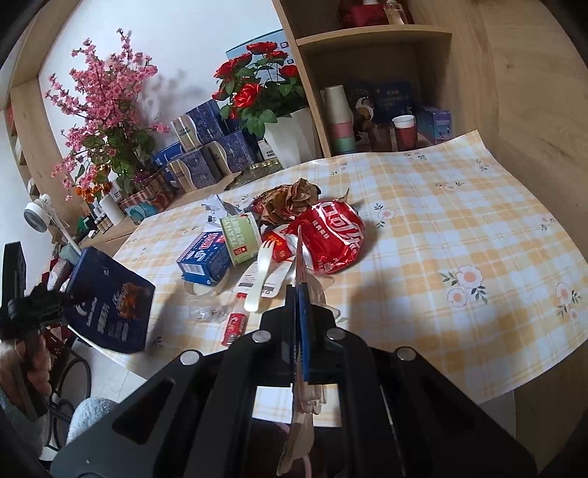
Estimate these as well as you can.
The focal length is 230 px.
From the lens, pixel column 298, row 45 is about 396 mm away.
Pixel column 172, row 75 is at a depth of 755 mm.
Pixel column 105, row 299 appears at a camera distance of 222 mm.
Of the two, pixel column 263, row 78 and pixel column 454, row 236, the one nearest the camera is pixel column 454, row 236.
